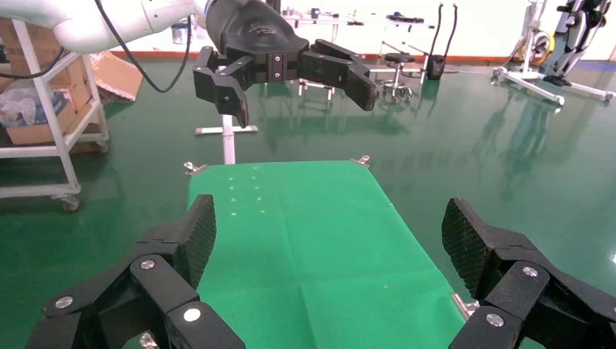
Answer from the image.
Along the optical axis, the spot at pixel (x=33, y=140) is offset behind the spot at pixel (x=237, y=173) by 15.4 inches.
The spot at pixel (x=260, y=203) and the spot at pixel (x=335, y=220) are 8.6 inches apart.
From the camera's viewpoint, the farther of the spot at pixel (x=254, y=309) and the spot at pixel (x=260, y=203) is the spot at pixel (x=260, y=203).
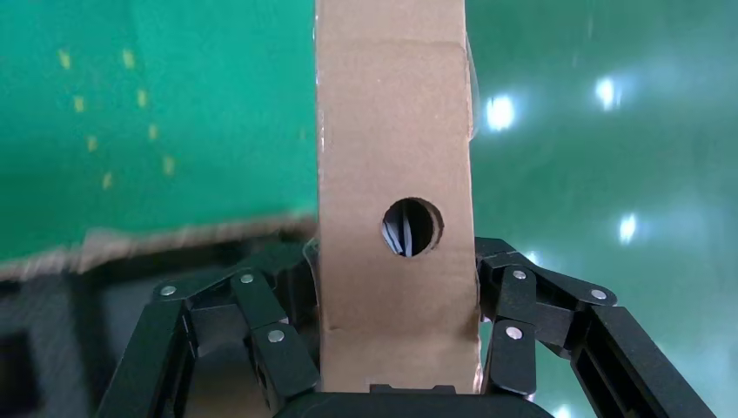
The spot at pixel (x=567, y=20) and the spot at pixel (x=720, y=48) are 10.4 inches apart.
